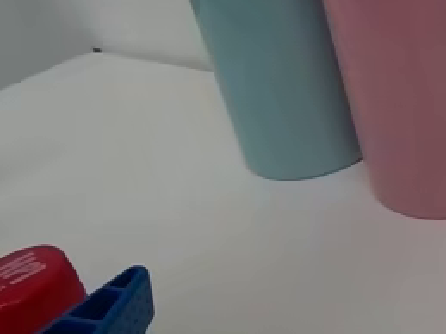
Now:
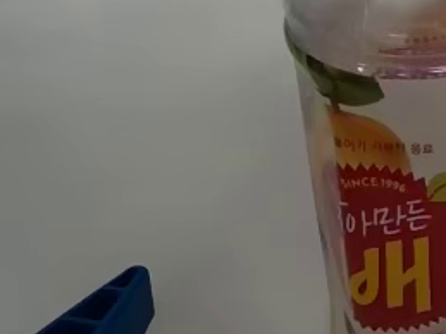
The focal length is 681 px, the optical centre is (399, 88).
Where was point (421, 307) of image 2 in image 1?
out of view
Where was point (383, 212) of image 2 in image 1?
out of view
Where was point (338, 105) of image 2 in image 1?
out of view
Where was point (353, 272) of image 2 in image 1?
out of view
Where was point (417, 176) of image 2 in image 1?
out of view
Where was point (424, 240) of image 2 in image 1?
out of view
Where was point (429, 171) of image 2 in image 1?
out of view
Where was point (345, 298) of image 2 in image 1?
out of view
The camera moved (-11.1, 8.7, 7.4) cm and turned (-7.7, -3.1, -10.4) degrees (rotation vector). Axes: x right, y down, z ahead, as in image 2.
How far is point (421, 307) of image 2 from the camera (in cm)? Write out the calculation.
Match in image 1: out of view, so can't triangulate
Depth ≈ 18.1 cm
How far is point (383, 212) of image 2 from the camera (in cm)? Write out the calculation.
Match in image 1: out of view, so can't triangulate
Depth ≈ 16.4 cm
